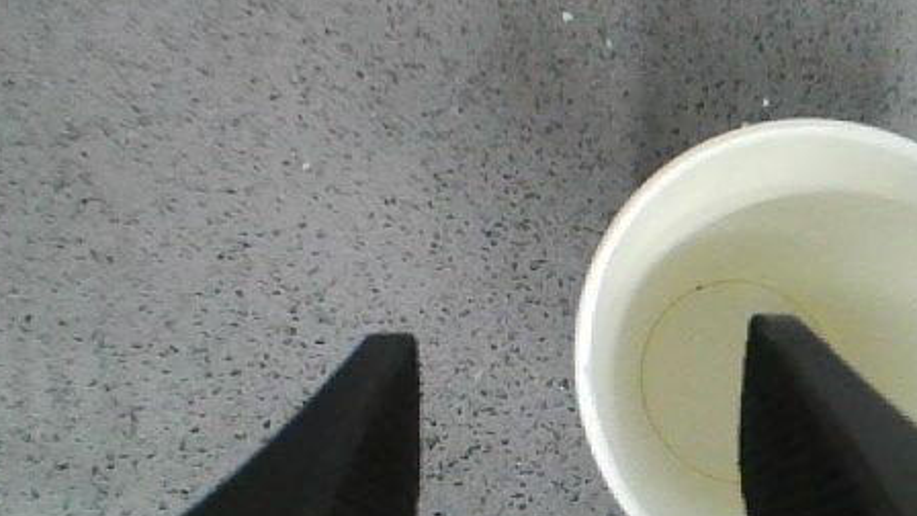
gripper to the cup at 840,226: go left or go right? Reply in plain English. That's right.
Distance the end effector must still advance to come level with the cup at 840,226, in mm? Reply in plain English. 92 millimeters forward.
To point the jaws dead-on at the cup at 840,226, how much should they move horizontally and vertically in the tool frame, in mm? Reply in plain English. Move the gripper 56 millimeters right and 26 millimeters down.
